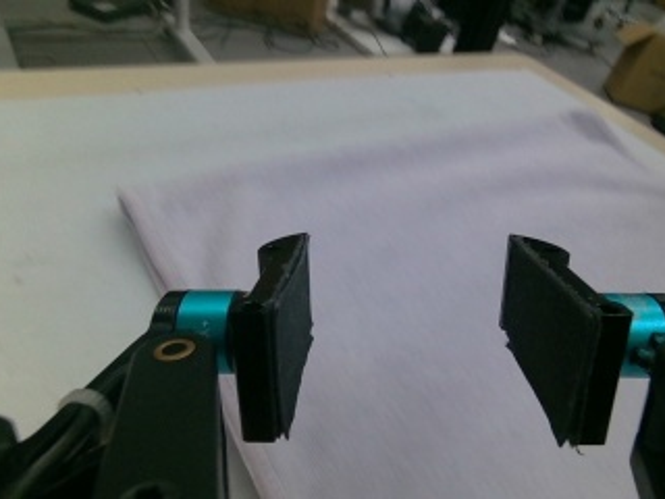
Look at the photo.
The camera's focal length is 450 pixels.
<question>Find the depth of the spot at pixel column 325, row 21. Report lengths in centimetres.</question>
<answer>Roughly 222 centimetres</answer>
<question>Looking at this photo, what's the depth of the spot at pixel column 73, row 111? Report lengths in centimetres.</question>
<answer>Roughly 26 centimetres</answer>
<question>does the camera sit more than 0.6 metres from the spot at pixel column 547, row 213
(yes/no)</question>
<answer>No</answer>
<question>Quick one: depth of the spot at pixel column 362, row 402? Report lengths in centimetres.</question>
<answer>Roughly 17 centimetres</answer>
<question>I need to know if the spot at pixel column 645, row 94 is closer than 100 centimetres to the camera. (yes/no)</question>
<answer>No</answer>
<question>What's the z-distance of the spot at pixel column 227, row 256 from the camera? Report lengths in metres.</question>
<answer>Roughly 0.20 metres</answer>
